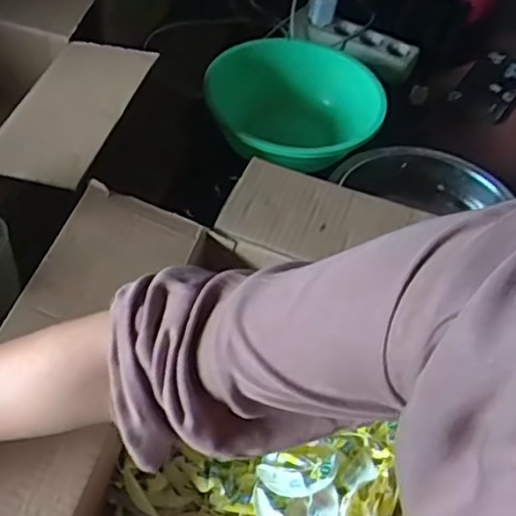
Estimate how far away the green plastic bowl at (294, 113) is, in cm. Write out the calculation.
Endpoints: (205, 103), (387, 103)
Actual span: about 24.4 cm
Span in pixels = 387 - 205 = 182 px
Focal length: about 650 px
Distance from the camera = focal length * actual span / span in pixels = 650 * 24.4 / 182 = 87.1 cm
